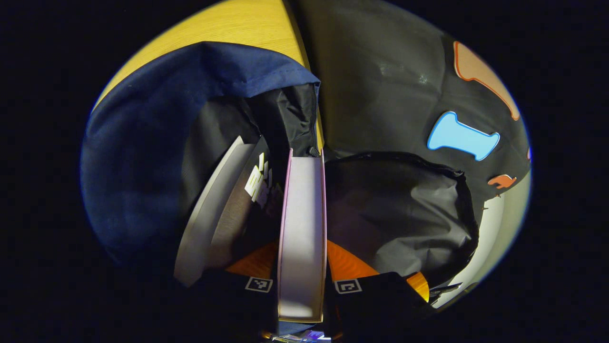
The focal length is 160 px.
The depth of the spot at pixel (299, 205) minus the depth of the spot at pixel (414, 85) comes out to -0.079 meters.
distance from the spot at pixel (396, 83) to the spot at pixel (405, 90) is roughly 0.028 meters
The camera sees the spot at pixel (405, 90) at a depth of 0.223 meters.
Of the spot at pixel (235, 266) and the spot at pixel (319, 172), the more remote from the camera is the spot at pixel (319, 172).
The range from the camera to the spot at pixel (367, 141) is 0.431 meters.
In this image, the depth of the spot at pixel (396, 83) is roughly 0.217 meters.
